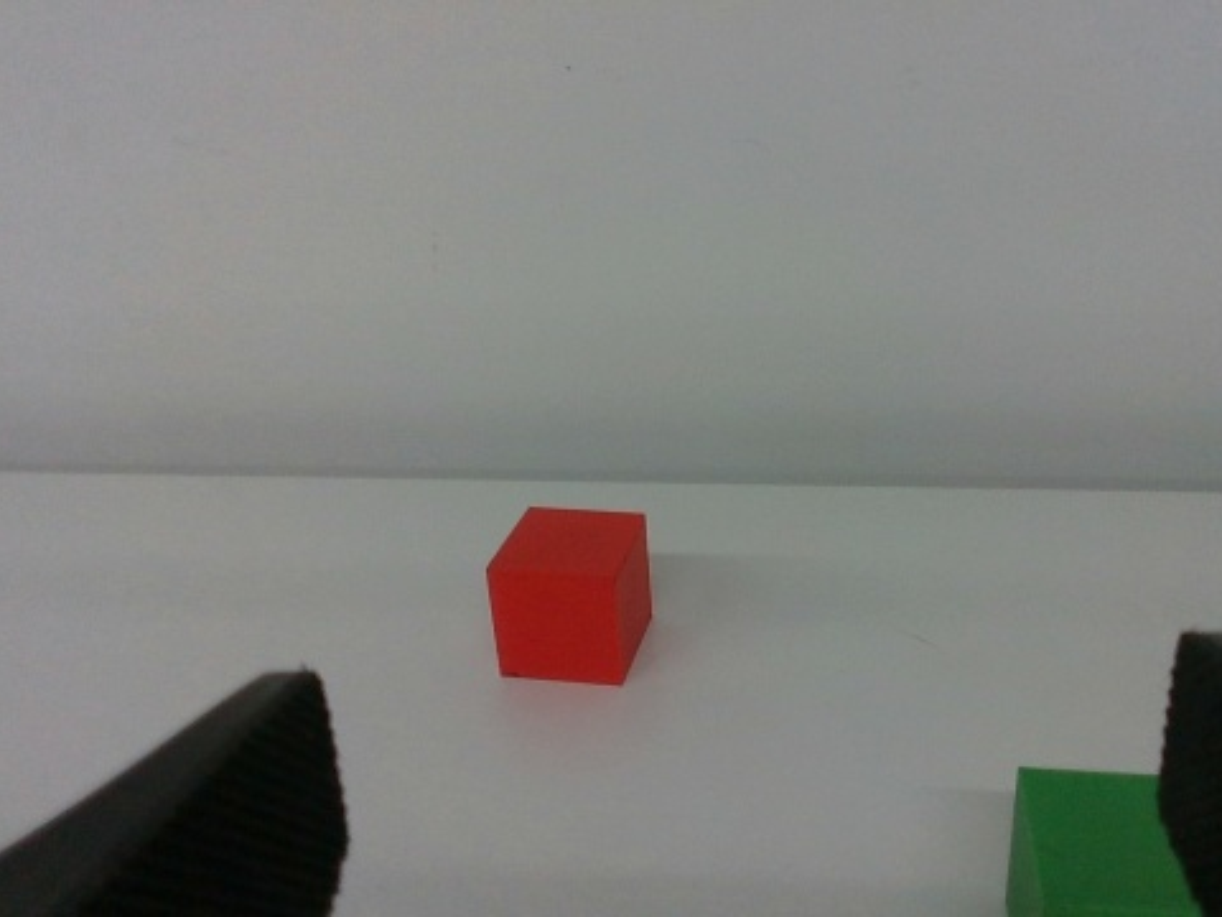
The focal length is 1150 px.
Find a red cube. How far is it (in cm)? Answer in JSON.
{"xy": [568, 571], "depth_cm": 42.2}
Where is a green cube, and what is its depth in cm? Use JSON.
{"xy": [1095, 867], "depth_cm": 28.5}
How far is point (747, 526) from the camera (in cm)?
53.2
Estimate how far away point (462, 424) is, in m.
0.671
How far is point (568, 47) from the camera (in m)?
0.575
